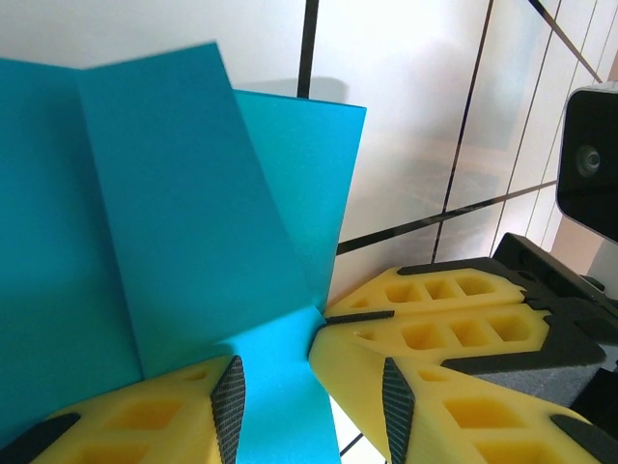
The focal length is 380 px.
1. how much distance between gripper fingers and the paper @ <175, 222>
5.1 centimetres.
